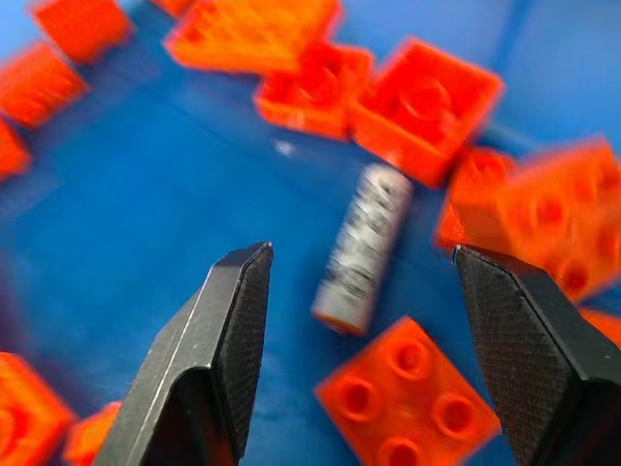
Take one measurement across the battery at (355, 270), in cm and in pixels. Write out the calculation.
Physical size ≈ 5.7 cm
Edges: (335, 330), (391, 167)
Size in the image = √((391 − 335)² + (330 − 167)²) = 172 px
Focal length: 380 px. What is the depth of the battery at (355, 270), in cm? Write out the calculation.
Depth = focal length × physical size ÷ size in the image = 380 × 5.7 ÷ 172 = 12.6 cm
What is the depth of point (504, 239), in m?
0.092
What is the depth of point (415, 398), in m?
0.094
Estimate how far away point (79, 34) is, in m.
0.177
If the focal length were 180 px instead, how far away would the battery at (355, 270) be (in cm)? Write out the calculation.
Depth = focal length × physical size ÷ size in the image = 180 × 5.7 ÷ 172 = 6.0 cm
